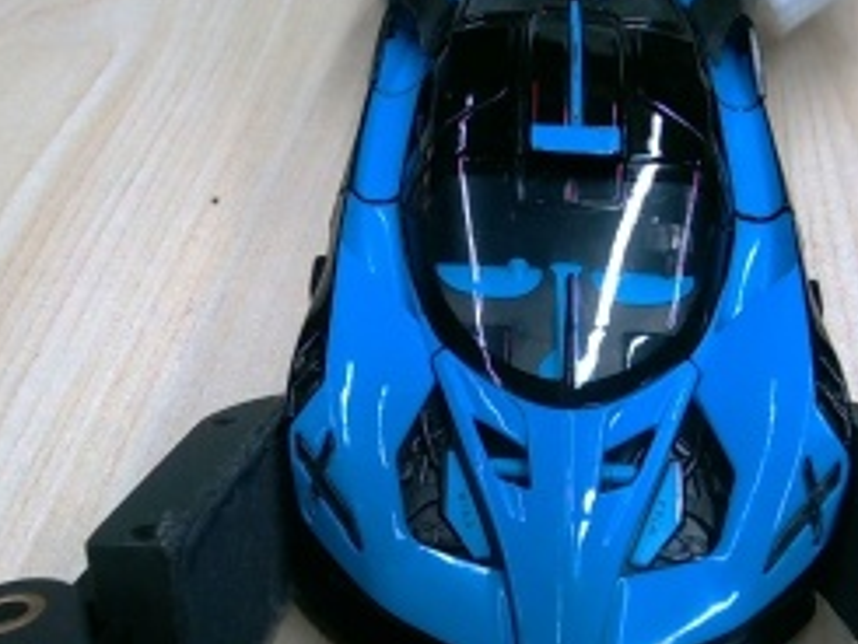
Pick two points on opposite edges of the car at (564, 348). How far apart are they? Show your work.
True size ≈ 6.0 cm
Edge pixels: (299, 348), (831, 348)
Size in the image = 831 − 299 = 532 px
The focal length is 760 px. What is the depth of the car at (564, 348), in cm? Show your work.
Distance from the camera = focal length × true size ÷ size in the image = 760 × 6.0 ÷ 532 = 8.6 cm
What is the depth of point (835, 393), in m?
0.082
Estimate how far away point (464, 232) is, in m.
0.089
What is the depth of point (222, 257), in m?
0.131
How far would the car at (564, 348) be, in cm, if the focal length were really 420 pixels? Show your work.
Distance from the camera = focal length × true size ÷ size in the image = 420 × 6.0 ÷ 532 = 4.7 cm
